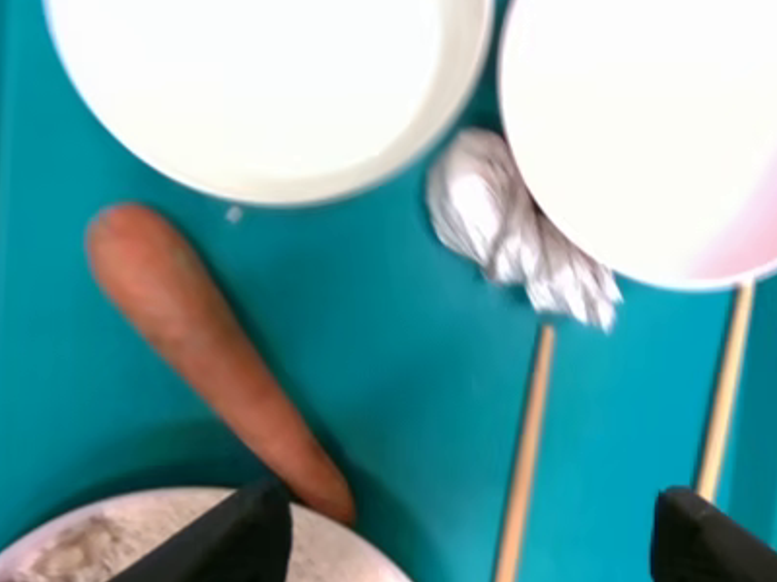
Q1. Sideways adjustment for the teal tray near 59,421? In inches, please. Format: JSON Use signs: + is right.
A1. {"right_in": -5.7}

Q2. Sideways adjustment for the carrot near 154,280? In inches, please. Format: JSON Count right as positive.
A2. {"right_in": -3.9}

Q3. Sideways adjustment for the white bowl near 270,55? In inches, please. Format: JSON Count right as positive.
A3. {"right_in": -2.7}

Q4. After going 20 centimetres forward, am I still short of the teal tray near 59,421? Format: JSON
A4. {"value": false}

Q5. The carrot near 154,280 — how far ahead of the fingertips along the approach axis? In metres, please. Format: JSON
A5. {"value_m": 0.106}

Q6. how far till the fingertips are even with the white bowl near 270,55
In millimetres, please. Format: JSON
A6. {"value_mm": 153}

